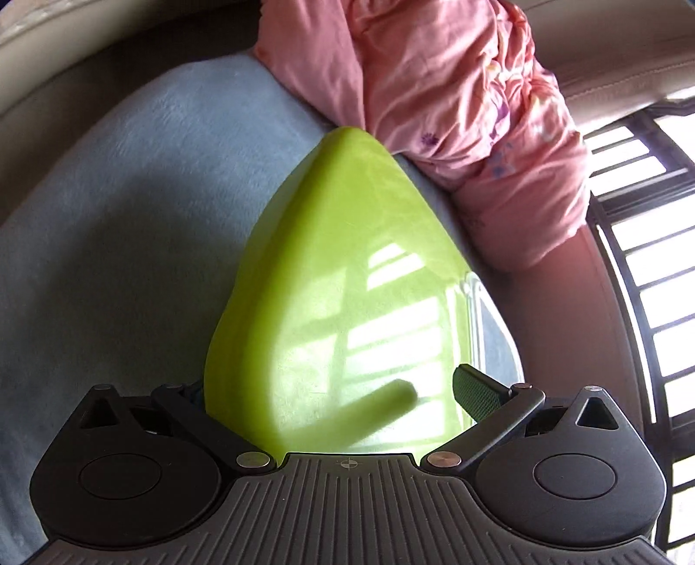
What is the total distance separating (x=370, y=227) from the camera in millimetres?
147

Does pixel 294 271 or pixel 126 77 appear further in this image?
pixel 126 77

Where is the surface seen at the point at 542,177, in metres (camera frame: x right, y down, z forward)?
(0.400, -0.227, 0.560)

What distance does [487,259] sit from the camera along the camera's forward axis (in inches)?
30.93

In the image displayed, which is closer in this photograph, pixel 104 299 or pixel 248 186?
pixel 104 299

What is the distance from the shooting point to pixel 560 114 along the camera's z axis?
0.550 meters

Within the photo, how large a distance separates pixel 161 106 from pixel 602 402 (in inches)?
13.68

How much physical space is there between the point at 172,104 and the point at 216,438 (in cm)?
29.2

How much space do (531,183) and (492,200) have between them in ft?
0.327

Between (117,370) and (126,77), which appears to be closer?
(117,370)

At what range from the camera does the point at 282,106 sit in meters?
0.364

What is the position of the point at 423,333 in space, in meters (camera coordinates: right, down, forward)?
(0.037, 0.023, 0.159)

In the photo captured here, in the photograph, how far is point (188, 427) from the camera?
0.231 feet

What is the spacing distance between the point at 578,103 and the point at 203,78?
48.44 inches

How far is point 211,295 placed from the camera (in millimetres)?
227

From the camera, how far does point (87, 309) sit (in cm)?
14.9

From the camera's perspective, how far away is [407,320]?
14.9cm

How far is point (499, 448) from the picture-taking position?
63 millimetres

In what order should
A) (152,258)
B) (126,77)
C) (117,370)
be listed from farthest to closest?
(126,77), (152,258), (117,370)

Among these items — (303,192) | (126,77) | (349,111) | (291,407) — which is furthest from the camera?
(126,77)

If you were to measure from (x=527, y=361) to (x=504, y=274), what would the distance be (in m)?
0.265

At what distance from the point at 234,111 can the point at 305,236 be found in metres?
0.269

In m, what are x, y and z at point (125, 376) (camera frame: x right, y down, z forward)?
(-0.136, 0.054, 0.159)
